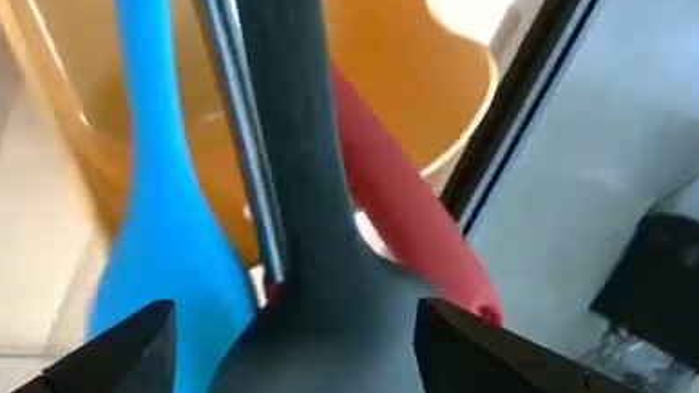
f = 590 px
- Does the spot at (x=658, y=73) appear closer to the camera than the spot at (x=288, y=316) in this picture? Reply YES or NO.
- NO
- Please report the distance between the lens and the spot at (x=26, y=357). (Unit: inches) Use a full sentence.
- The spot at (x=26, y=357) lies at roughly 8.9 inches from the camera.
- What distance separates the spot at (x=440, y=310) from the spot at (x=288, y=316), in inches? Use a full sentence.
- The spot at (x=288, y=316) lies at a distance from the spot at (x=440, y=310) of about 1.6 inches.
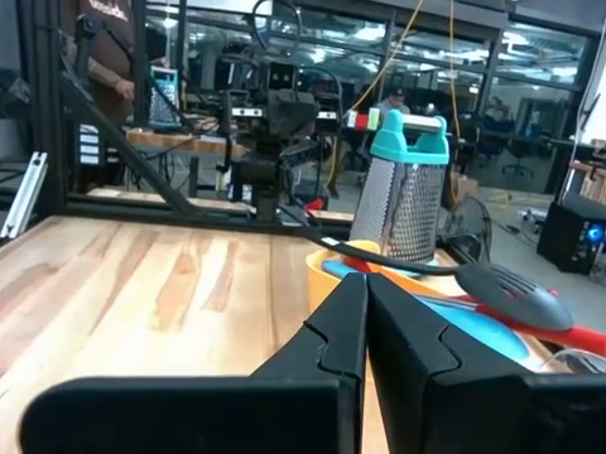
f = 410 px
- Does the spot at (x=546, y=346) appear closer to the camera than the spot at (x=369, y=115) in this picture? Reply YES or NO.
- YES
- Please report the distance between the lens and the spot at (x=515, y=222). (Unit: inches) Use a full sentence.
- The spot at (x=515, y=222) lies at roughly 163.8 inches from the camera.
- What distance separates the spot at (x=515, y=222) from the spot at (x=599, y=285), in inches? Use a full sentence.
- The spot at (x=599, y=285) lies at a distance from the spot at (x=515, y=222) of about 50.6 inches.
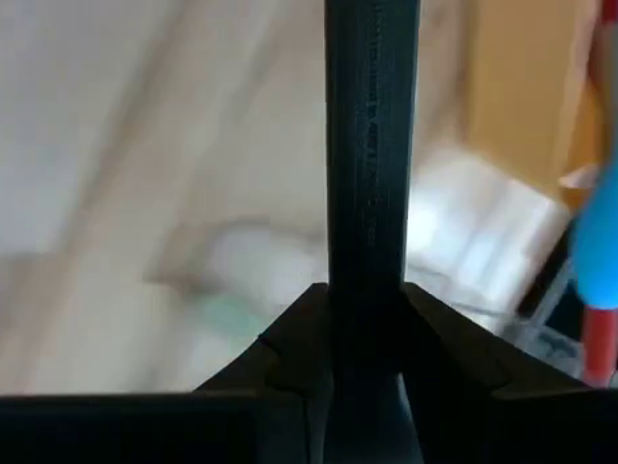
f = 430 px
- Does the spot at (x=287, y=245) appear closer to the camera than the spot at (x=505, y=214) in this picture? Reply YES or NO.
- YES
- Please report the distance between the lens and the spot at (x=218, y=334). (Unit: inches) Use a full sentence.
- The spot at (x=218, y=334) lies at roughly 9.9 inches from the camera.
- What distance separates the spot at (x=402, y=398) from the spot at (x=511, y=273), in inches? Use a full sentence.
- The spot at (x=511, y=273) lies at a distance from the spot at (x=402, y=398) of about 13.8 inches.
